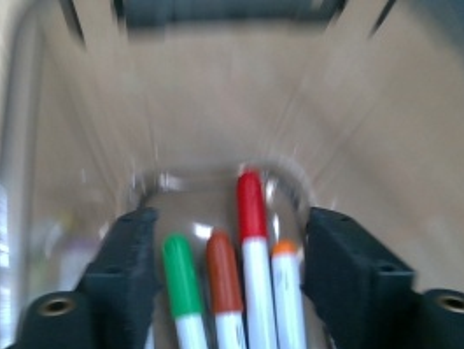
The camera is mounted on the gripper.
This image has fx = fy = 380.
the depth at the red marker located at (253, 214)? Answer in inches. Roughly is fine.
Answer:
9 inches
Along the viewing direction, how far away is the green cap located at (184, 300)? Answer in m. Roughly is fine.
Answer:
0.20 meters
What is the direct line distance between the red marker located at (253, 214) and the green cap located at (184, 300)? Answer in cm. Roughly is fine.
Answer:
6 centimeters
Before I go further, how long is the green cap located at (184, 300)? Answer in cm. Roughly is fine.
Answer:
4 centimeters
